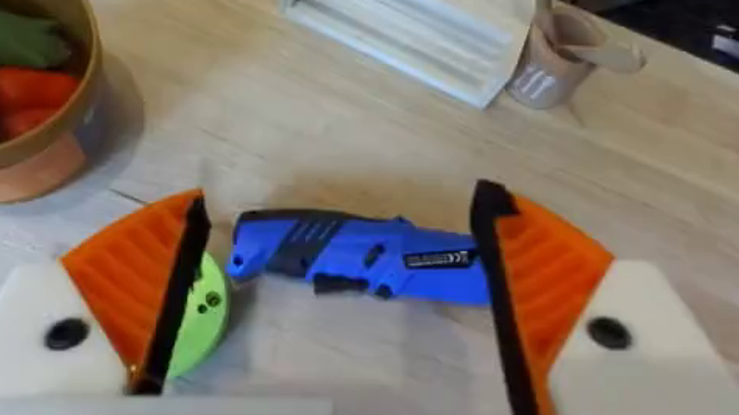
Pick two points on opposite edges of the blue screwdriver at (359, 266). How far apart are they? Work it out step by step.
True size ~ 4.8 cm
Edges: (358, 292), (363, 219)
Size in pixels = sqrt((363 - 358)**2 + (292 - 219)**2) = 73 px
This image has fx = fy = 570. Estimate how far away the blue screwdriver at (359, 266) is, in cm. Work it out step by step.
Distance from the camera = focal length * true size / size in pixels = 570 * 4.8 / 73 = 37.5 cm
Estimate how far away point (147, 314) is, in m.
0.13
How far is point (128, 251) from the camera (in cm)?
14.8
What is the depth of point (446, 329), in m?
0.39
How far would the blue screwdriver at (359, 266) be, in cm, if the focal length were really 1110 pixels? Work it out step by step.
Distance from the camera = focal length * true size / size in pixels = 1110 * 4.8 / 73 = 73.0 cm
